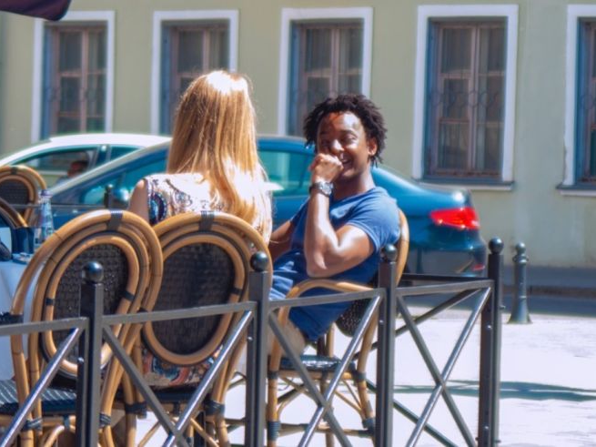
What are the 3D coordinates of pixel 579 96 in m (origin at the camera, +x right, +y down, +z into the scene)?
(3.39, -1.53, 37.66)

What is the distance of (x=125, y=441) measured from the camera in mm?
9271

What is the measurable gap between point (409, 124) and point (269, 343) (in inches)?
1129

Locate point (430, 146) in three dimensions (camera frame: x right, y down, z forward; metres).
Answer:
(1.67, -0.97, 39.27)

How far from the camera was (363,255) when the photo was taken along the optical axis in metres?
10.9

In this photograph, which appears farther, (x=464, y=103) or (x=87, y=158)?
(x=464, y=103)

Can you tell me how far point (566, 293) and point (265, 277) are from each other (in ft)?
79.4

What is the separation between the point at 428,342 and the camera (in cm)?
2182

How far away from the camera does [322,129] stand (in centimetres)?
1164

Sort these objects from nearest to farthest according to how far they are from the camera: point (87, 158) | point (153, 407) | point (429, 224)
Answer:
point (153, 407) < point (429, 224) < point (87, 158)

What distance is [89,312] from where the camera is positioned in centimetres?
762

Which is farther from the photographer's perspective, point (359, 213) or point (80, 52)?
point (80, 52)

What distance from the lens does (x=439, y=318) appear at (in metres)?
25.7

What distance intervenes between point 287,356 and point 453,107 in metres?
30.0

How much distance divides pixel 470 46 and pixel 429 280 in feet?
88.4

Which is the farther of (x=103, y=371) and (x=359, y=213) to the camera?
(x=359, y=213)

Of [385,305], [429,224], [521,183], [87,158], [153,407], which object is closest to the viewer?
[153,407]

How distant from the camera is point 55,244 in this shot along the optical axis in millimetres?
8518

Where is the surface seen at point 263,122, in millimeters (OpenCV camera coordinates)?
(-452, -1319, 40754)

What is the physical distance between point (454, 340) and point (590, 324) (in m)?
4.06

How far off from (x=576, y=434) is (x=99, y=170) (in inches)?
466

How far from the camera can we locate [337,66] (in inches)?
1582

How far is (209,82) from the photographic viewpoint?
10.2 m
